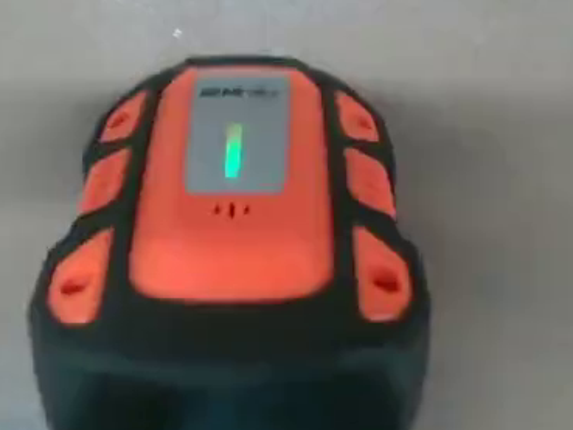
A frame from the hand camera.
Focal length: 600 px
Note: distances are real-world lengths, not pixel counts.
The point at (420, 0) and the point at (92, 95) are 9 cm apart.
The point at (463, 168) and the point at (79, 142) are 11 cm apart.
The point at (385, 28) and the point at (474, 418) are 13 cm apart.
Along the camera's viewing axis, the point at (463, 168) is 17 cm out.
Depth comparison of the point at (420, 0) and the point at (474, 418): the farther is the point at (474, 418).
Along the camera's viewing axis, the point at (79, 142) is 17 cm out.
